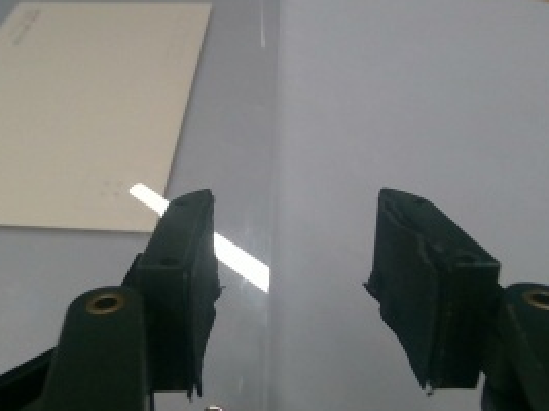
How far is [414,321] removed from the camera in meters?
0.08

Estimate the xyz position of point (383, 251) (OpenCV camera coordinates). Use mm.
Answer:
(23, 10, 95)

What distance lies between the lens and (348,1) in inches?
11.83

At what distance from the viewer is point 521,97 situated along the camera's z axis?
24.1 centimetres

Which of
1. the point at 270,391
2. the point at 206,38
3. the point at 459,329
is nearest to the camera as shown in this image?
the point at 459,329

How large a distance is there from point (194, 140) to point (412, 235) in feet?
0.49

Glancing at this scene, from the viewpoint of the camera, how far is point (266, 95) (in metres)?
0.24

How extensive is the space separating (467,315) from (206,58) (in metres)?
0.22

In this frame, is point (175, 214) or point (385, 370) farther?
point (385, 370)

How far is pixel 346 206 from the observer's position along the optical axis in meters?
0.19

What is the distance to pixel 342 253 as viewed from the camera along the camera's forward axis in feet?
0.59

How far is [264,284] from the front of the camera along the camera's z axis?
0.17m

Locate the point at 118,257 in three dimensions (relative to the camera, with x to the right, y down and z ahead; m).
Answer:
(-0.061, 0.021, 0.173)

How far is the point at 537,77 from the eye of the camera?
253mm

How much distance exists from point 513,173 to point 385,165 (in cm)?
5.8

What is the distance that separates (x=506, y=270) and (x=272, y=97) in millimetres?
136

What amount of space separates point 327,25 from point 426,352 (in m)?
0.25

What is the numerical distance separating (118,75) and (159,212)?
10.2 centimetres

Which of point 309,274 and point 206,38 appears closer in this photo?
point 309,274

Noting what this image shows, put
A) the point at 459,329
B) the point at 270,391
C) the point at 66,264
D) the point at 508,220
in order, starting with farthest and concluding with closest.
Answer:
the point at 508,220
the point at 66,264
the point at 270,391
the point at 459,329

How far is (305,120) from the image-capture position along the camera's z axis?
8.87 inches

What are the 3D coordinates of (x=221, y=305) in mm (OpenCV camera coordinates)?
(-20, 36, 163)
